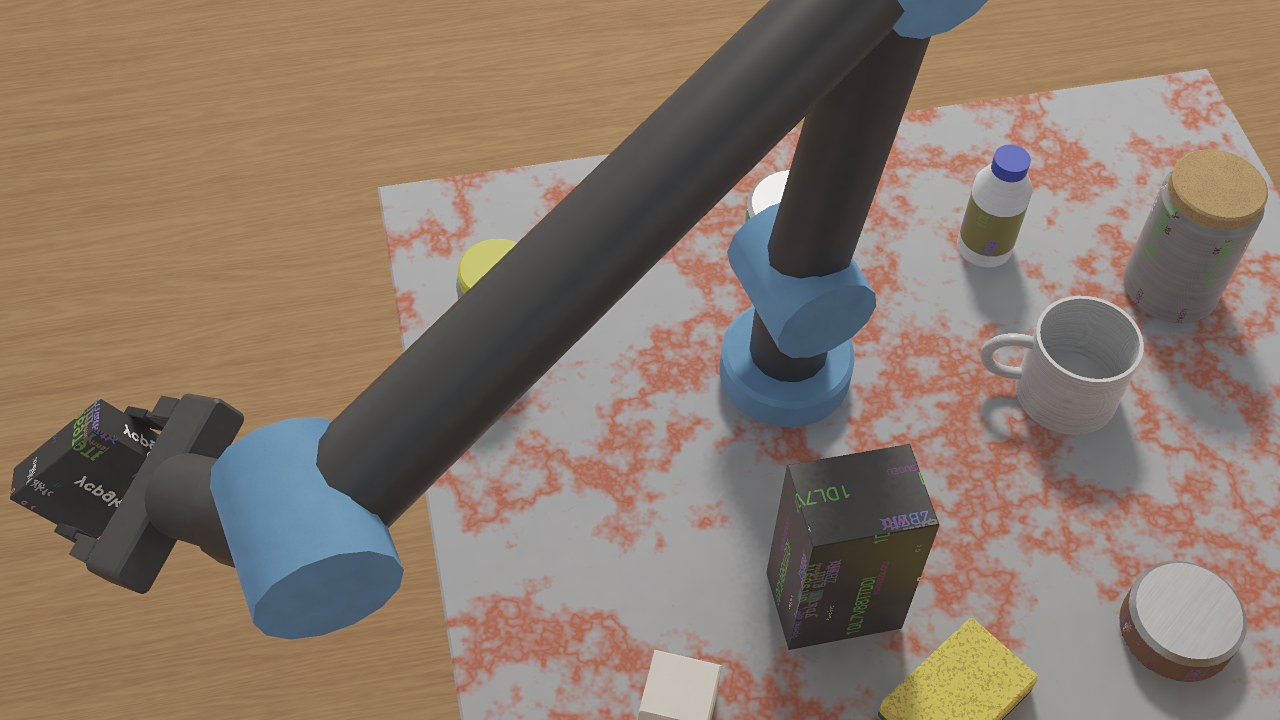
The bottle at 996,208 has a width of 0.05 meters.
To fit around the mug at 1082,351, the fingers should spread 0.11 meters.
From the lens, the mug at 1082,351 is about 1.32 meters away.
